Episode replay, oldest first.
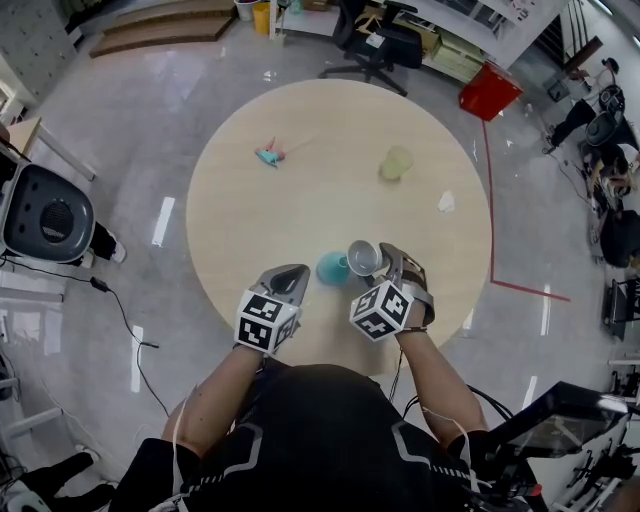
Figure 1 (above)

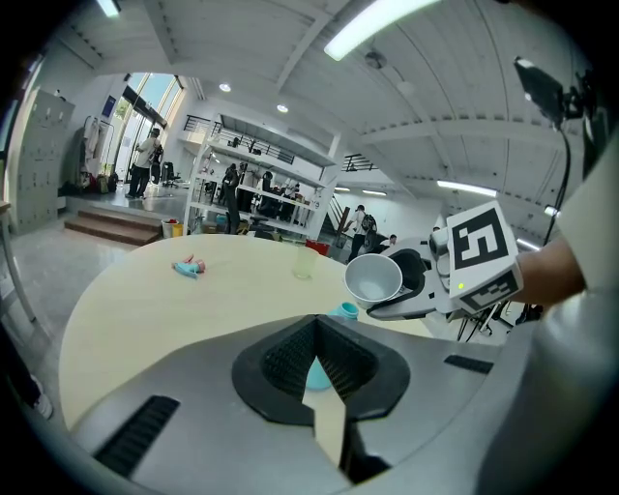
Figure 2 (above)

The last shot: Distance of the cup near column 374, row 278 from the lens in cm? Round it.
21 cm

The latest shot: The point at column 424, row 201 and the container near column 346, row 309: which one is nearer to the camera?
the container near column 346, row 309

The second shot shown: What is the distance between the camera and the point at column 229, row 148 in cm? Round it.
145 cm

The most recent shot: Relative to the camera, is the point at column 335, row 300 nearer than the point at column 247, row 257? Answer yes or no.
yes

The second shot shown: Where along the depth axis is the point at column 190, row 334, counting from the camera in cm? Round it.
17 cm

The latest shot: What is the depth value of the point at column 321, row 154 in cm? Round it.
200 cm

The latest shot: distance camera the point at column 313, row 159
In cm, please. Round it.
228 cm

